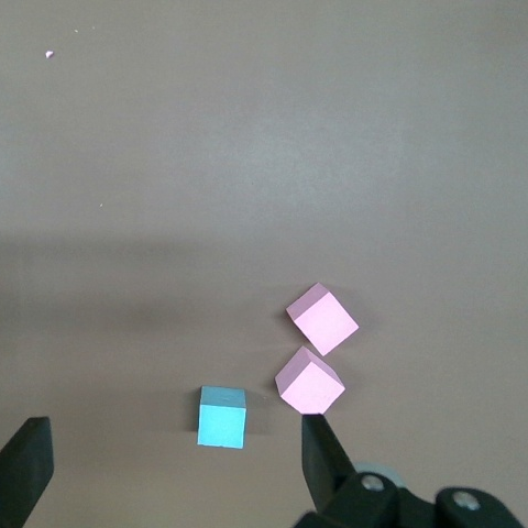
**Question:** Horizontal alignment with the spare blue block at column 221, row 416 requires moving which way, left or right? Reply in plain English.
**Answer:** The spare blue block at column 221, row 416 lies to the gripper's right.

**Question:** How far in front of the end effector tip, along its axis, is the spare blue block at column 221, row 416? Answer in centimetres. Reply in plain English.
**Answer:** The remaining forward travel before the fingers are even with the spare blue block at column 221, row 416 is 38.1 centimetres.

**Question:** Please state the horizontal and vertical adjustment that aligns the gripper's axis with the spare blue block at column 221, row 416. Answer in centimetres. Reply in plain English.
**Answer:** In the gripper's frame, pointing the fingers straight at the spare blue block at column 221, row 416 calls for a shift of 3.5 centimetres right and 18.5 centimetres down.

